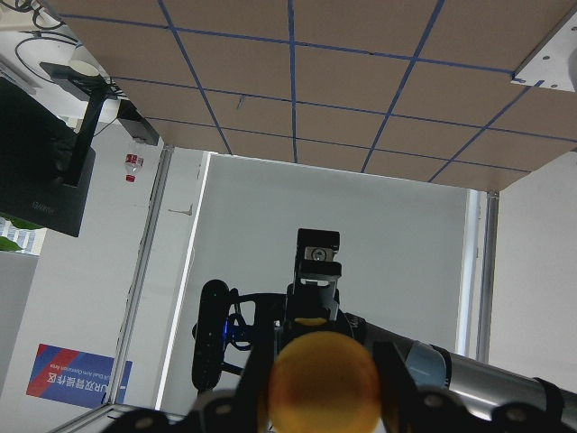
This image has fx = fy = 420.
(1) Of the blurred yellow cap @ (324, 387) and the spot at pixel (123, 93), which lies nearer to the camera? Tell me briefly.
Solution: Pretty sure it's the blurred yellow cap @ (324, 387).
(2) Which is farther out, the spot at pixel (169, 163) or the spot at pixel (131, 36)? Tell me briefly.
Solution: The spot at pixel (169, 163), it's more distant.
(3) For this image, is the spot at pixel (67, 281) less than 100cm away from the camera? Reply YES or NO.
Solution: NO
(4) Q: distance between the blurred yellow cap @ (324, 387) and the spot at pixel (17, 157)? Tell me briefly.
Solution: ~116.8cm
